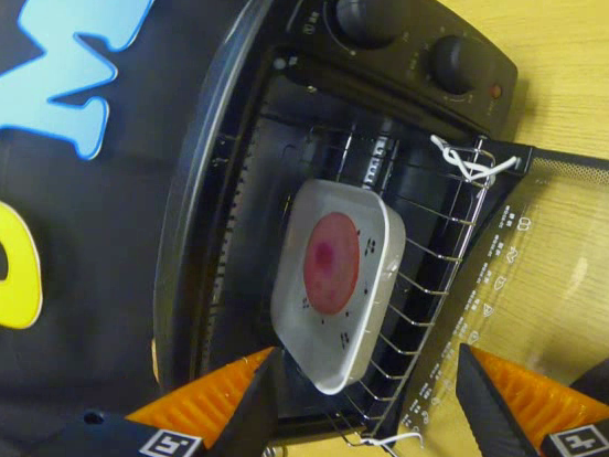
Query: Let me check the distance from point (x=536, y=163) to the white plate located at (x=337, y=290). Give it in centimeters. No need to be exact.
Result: About 15 cm.
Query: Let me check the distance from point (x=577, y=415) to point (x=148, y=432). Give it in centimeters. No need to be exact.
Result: About 12 cm.
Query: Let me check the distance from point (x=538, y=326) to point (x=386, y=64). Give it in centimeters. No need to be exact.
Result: About 19 cm.
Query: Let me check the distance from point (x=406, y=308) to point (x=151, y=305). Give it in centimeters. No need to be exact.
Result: About 54 cm.
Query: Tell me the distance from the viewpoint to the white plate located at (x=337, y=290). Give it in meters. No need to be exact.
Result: About 0.23 m.
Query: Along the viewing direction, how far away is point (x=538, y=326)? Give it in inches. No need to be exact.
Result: About 7 in.
